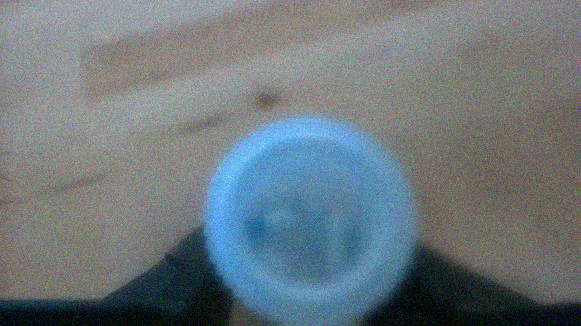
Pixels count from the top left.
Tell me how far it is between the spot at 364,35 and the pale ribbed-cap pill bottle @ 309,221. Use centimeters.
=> Approx. 8 cm
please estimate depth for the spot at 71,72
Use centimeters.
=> Approx. 14 cm
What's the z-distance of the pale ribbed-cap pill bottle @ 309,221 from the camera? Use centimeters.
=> Approx. 7 cm
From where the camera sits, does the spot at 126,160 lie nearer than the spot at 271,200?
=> No
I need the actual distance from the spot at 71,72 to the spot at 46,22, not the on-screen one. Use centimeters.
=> Approx. 3 cm
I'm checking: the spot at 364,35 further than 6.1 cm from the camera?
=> Yes
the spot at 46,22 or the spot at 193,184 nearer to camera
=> The spot at 193,184
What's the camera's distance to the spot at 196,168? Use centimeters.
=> Approx. 13 cm
